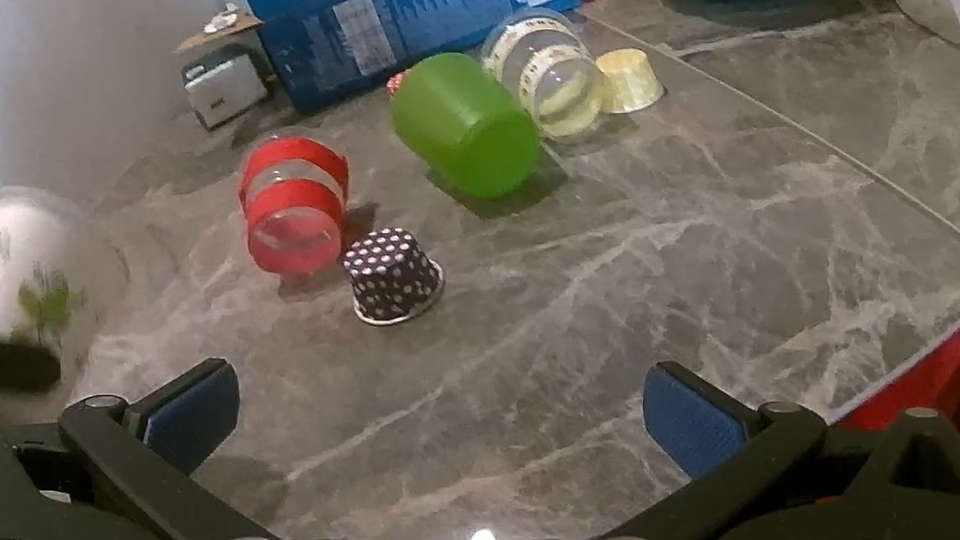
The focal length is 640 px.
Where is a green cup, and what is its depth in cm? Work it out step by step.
Pixel: (452, 112)
Opposite edges: (428, 163), (503, 88)
Size in the image = sqrt((503 - 428)**2 + (163 - 88)**2) = 106 px
Real size ~ 6.4 cm
Depth = focal length * real size / size in the image = 640 * 6.4 / 106 = 38.6 cm
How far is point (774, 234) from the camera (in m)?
0.267
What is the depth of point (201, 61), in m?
0.771
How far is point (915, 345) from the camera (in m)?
0.189
